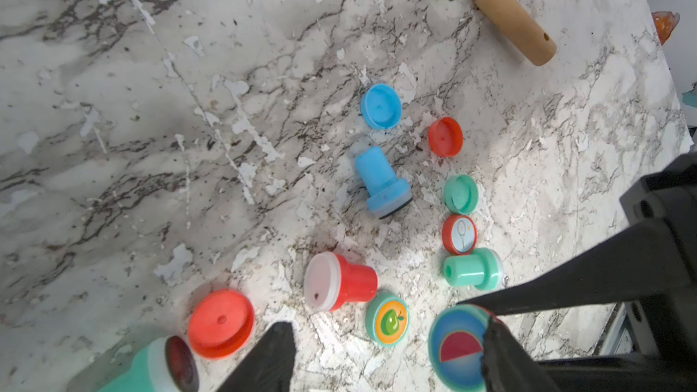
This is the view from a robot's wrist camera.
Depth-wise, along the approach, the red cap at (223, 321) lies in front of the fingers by 3.3 cm.
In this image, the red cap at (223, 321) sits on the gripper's left.
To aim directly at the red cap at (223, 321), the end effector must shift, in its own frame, down.
